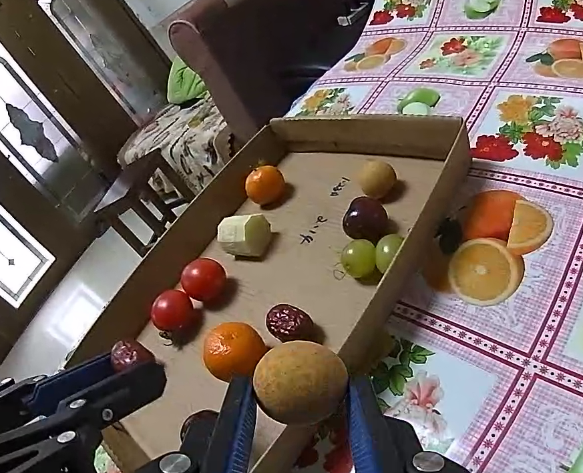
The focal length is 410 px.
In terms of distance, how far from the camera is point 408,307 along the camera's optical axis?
222 mm

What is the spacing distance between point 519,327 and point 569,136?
162mm

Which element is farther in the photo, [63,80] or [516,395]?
[63,80]

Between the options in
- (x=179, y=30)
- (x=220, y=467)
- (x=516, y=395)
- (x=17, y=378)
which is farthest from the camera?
(x=17, y=378)

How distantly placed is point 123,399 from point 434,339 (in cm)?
15.4

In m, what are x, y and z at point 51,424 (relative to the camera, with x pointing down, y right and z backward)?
(0.064, -0.085, -0.115)

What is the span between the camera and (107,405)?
0.14 metres

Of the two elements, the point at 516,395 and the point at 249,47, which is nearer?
the point at 516,395

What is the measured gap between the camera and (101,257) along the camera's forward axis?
8.717 feet

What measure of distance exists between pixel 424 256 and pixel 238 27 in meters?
1.30

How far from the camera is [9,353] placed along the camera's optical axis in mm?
2531

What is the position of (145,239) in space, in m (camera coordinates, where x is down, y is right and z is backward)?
(0.007, -0.808, -2.182)

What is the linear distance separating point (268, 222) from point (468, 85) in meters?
0.23

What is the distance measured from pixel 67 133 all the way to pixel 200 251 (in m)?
2.95

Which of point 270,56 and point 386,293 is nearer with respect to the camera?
point 386,293

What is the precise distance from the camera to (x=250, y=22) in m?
1.30

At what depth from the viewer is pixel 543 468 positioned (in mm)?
127

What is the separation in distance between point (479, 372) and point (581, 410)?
55 millimetres

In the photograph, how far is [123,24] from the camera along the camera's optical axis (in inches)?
110.81

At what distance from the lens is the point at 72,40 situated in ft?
8.41

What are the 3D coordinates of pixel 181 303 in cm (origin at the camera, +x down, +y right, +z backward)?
(4.6, -7.8, -28.3)

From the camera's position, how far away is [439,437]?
0.531ft

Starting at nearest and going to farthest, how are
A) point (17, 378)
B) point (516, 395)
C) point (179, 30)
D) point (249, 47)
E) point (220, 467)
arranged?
point (220, 467) → point (516, 395) → point (179, 30) → point (249, 47) → point (17, 378)
